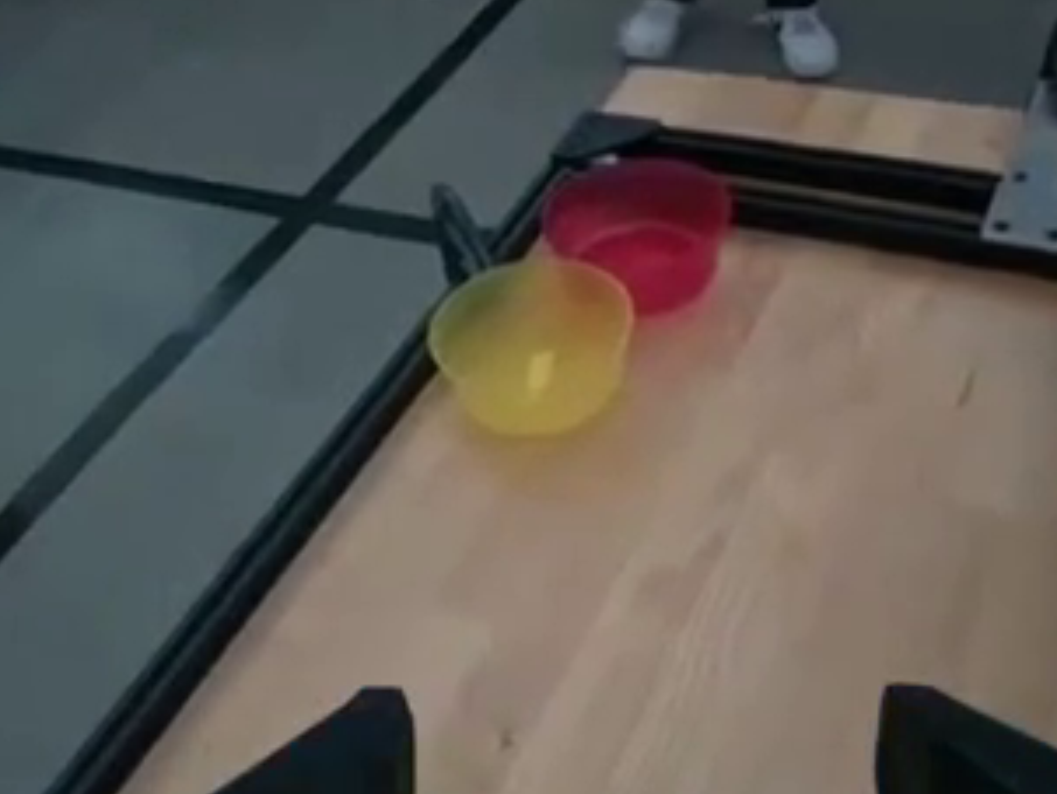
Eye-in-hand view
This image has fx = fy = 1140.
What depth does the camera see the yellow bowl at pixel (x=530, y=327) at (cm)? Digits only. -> 71.3
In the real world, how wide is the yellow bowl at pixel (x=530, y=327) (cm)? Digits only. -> 11.6
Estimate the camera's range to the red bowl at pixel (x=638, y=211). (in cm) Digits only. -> 77.0
